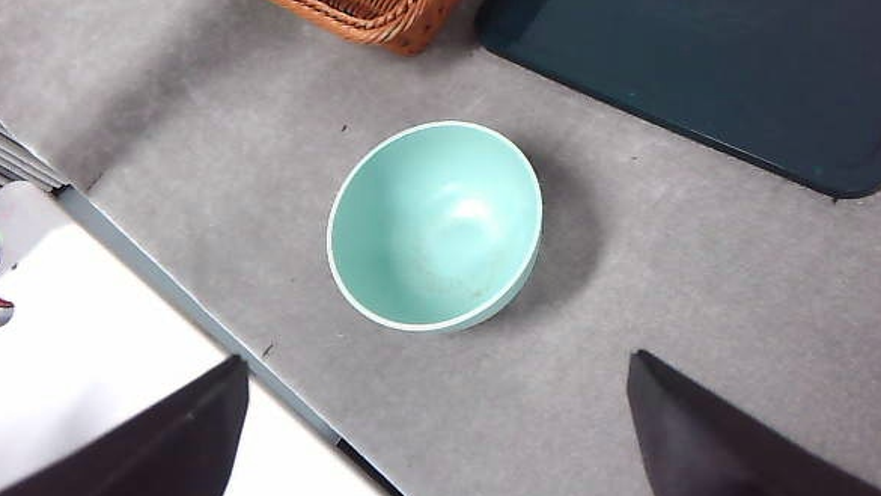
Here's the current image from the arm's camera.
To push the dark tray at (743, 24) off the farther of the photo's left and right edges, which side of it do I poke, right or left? Right.
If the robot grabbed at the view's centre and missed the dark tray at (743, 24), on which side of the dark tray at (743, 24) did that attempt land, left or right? Left.
